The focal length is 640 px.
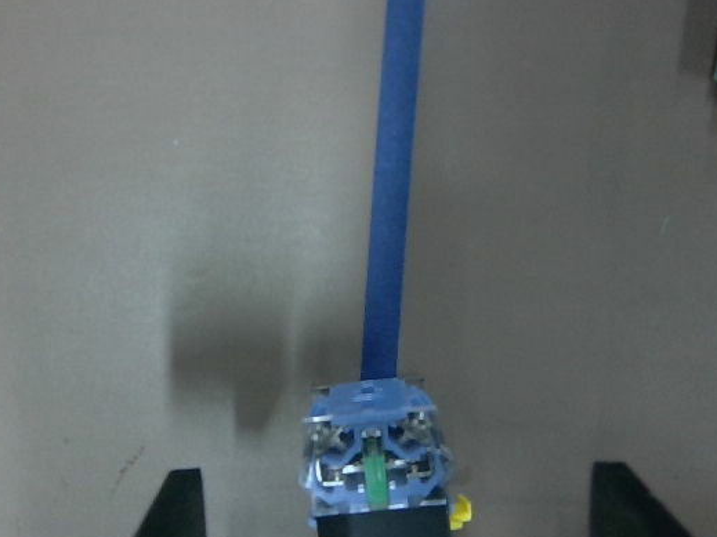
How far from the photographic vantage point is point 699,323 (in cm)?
18.0

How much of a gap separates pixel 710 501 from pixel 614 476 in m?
0.07

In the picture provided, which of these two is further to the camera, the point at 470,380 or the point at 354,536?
the point at 470,380

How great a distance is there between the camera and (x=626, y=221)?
6.93 inches

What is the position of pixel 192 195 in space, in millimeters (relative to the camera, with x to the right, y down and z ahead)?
(-45, -20, 173)

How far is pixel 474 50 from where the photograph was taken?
16.9 centimetres

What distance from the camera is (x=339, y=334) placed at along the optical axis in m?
0.18

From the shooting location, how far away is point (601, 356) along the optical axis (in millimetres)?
181

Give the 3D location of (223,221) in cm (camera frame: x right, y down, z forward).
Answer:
(-3.7, -1.3, 17.4)

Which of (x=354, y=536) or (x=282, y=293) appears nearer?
(x=354, y=536)

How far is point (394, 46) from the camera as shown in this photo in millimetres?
169

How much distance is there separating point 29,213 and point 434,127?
0.370ft

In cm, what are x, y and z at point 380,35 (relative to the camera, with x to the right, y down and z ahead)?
(0.6, -6.2, 16.8)

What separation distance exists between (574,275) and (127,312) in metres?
0.12

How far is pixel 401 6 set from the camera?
0.549 ft

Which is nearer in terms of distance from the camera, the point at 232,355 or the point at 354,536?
the point at 354,536

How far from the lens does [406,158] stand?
6.80 inches

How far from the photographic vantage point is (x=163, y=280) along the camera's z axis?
0.577ft

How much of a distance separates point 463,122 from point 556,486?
4.17 inches

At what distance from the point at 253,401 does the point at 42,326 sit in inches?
2.46

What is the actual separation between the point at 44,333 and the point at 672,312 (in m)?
0.17
